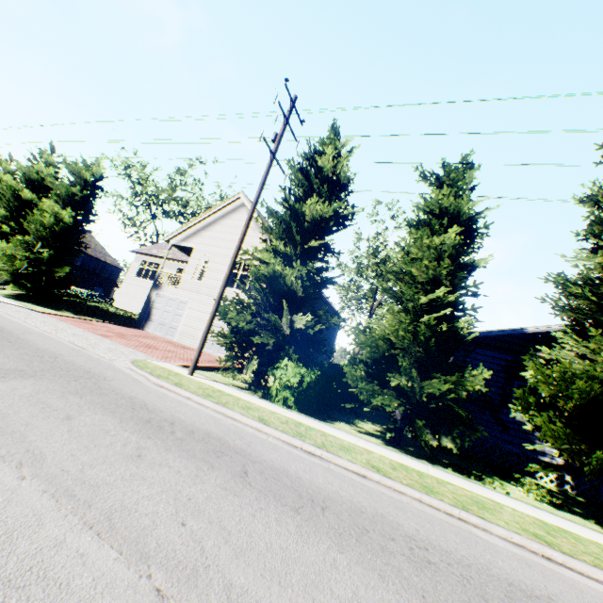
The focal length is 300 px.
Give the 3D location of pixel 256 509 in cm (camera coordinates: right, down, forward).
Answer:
(-47, 219, 317)

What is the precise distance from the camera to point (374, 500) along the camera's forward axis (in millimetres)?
4512

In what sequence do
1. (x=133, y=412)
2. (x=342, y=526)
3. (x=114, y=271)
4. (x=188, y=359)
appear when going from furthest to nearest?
(x=114, y=271)
(x=188, y=359)
(x=133, y=412)
(x=342, y=526)

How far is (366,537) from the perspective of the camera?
333 centimetres

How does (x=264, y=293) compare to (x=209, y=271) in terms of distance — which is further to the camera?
(x=209, y=271)

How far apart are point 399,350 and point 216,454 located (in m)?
6.99

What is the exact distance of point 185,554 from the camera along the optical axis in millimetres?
2219

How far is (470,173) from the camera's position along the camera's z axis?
11039mm

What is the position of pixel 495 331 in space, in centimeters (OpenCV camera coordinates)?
(794, 122, 1237)

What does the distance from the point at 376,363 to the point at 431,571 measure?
7.35 m

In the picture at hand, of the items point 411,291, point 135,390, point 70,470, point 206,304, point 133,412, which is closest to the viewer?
point 70,470

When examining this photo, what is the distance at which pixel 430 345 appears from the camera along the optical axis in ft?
30.7

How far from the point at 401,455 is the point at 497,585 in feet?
16.6

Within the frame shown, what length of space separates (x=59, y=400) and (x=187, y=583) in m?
3.77

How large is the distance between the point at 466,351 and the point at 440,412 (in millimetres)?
4383

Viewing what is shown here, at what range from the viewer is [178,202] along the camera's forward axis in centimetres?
4116

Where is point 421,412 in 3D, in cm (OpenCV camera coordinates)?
(387, 357, 972)

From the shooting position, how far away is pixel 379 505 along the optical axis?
14.4ft

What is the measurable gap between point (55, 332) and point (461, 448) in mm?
16248

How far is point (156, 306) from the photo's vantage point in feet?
70.7

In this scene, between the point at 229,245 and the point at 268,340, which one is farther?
the point at 229,245

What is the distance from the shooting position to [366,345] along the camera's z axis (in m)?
9.77

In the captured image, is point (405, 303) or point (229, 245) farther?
point (229, 245)
